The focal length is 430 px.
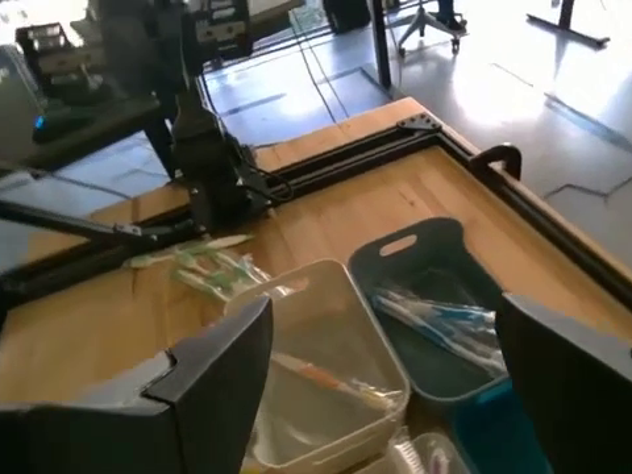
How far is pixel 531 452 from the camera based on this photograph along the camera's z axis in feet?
1.141

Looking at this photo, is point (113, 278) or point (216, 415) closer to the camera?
point (216, 415)

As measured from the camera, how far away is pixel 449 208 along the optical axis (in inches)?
23.78

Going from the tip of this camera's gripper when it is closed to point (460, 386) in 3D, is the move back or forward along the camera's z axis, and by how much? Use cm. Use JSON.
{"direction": "forward", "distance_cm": 30.2}

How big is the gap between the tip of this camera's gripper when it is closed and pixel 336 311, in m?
0.413

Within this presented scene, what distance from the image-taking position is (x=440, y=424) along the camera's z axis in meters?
0.346

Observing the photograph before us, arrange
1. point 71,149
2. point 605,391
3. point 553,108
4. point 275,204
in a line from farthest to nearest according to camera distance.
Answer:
point 553,108 → point 71,149 → point 275,204 → point 605,391

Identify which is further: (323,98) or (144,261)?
(323,98)

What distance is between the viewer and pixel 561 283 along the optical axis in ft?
1.547

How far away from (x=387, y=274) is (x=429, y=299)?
0.058m

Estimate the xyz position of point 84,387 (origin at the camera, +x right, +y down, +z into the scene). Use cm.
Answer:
(-27.3, 17.9, 52.6)

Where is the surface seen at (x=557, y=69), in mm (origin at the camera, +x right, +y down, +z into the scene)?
(1452, -1010, 2419)

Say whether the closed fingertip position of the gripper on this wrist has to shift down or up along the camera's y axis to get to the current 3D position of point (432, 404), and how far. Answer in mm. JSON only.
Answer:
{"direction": "down", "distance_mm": 120}

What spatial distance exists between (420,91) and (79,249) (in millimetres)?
2344

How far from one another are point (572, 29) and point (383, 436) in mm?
3250

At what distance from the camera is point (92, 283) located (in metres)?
0.662

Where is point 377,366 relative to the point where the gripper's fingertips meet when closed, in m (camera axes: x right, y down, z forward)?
(0.046, 0.119, 0.340)

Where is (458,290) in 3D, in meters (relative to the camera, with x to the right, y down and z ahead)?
(0.170, 0.063, 0.492)

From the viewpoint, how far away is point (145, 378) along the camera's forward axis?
0.066 meters

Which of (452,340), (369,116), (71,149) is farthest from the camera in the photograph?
(71,149)

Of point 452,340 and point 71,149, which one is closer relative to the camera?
point 452,340

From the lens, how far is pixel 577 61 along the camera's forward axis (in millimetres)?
2437

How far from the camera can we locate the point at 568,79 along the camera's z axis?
2313 mm

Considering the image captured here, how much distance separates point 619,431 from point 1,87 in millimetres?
1505

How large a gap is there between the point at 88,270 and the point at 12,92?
78.0 cm

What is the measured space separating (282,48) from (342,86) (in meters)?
1.010

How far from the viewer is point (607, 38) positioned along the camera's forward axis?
8.206ft
